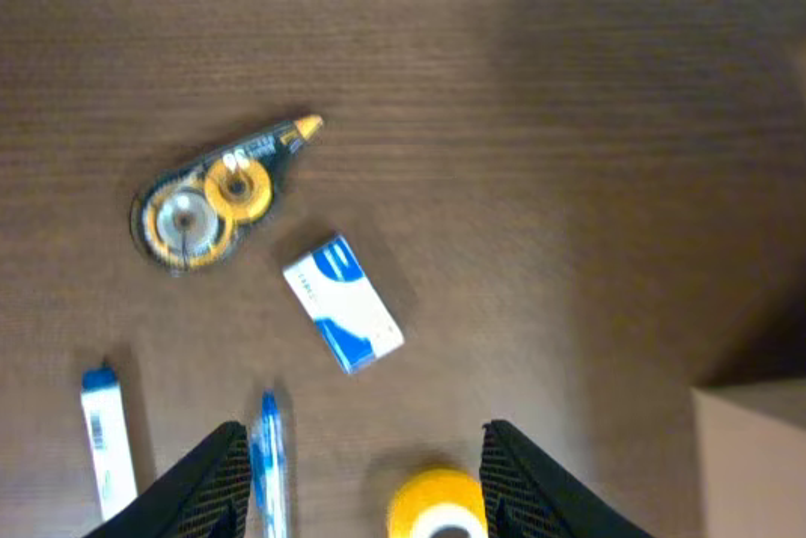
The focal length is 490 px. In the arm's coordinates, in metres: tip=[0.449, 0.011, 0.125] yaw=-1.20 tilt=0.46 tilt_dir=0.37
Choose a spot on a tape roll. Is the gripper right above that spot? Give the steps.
Tape roll: pixel (439, 510)
Spot straight below the gripper: (368, 352)
Offset right in the picture ≈ 0.031 m
Offset up in the picture ≈ -0.068 m
Picture right, in the arm's axes = (cos(yaw), sin(yaw)) = (cos(-1.20), sin(-1.20)) = (0.362, -0.932)
Picture up, in the arm's axes = (-sin(yaw), cos(yaw)) = (0.932, 0.362)
Move = offset right · picture right + offset up · picture up = 0.031 · (0.362, -0.932) + (-0.068) · (0.932, 0.362) = (-0.052, -0.054) m
Goal = tip + move = (0.449, 0.011) + (-0.052, -0.054) = (0.397, -0.043) m
Distance to move = √((-0.052)² + (-0.054)²) = 0.075 m
Lined up (within 0.02 m)? 0.075 ≥ 0.02, so no
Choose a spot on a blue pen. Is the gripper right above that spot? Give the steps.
Blue pen: pixel (267, 454)
Spot straight below the gripper: (368, 352)
Offset right in the picture ≈ -0.045 m
Offset up in the picture ≈ -0.048 m
Picture right, in the arm's axes = (cos(yaw), sin(yaw)) = (cos(-1.20), sin(-1.20)) = (0.362, -0.932)
Picture up, in the arm's axes = (-sin(yaw), cos(yaw)) = (0.932, 0.362)
Move = offset right · picture right + offset up · picture up = -0.045 · (0.362, -0.932) + (-0.048) · (0.932, 0.362) = (-0.061, 0.025) m
Goal = tip + move = (0.449, 0.011) + (-0.061, 0.025) = (0.388, 0.036) m
Distance to move = √((-0.061)² + 0.025²) = 0.066 m
Lined up (within 0.02 m)? 0.066 ≥ 0.02, so no
